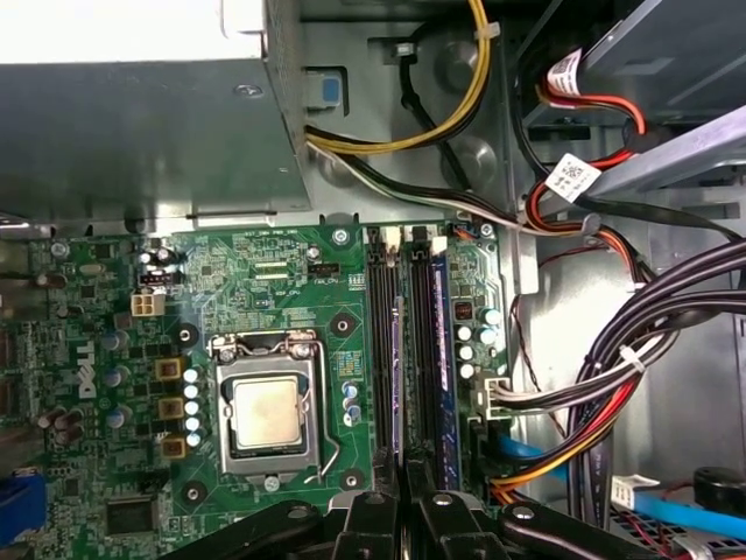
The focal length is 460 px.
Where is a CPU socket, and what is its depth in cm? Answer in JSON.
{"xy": [268, 407], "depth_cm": 21.6}
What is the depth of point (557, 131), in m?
0.241
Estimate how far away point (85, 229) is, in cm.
22.5
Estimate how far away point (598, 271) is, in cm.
25.2
